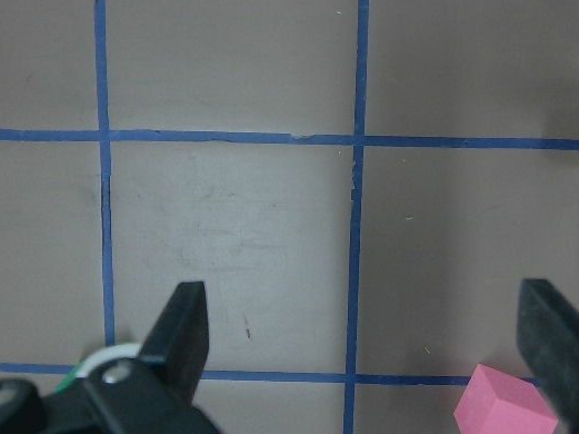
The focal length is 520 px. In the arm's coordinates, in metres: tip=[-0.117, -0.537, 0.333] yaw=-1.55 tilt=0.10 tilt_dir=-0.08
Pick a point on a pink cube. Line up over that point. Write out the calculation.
Pink cube: pixel (499, 403)
Spot straight below the gripper: (342, 168)
Offset right in the image ≈ 0.132 m
Offset up in the image ≈ -0.200 m
Image right, in the arm's axes = (cos(yaw), sin(yaw)) = (cos(-1.55), sin(-1.55)) = (0.021, -1.000)
Image up, in the arm's axes = (-sin(yaw), cos(yaw)) = (1.000, 0.021)
Move = offset right × image right + offset up × image up = 0.132 × (0.021, -1.000) + (-0.200) × (1.000, 0.021) = (-0.197, -0.136) m
Goal = tip + move = (-0.117, -0.537) + (-0.197, -0.136) = (-0.314, -0.673) m
Distance to move = √((-0.197)² + (-0.136)²) = 0.239 m
Lined up before moving (within 0.02 m)? 0.239 ≥ 0.02, so no
